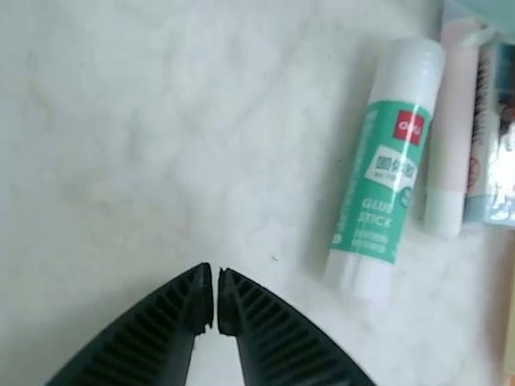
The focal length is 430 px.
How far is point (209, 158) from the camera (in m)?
0.173
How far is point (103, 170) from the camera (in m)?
0.164
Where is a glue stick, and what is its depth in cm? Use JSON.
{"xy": [410, 69], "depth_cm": 17.3}
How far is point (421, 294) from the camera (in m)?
0.197
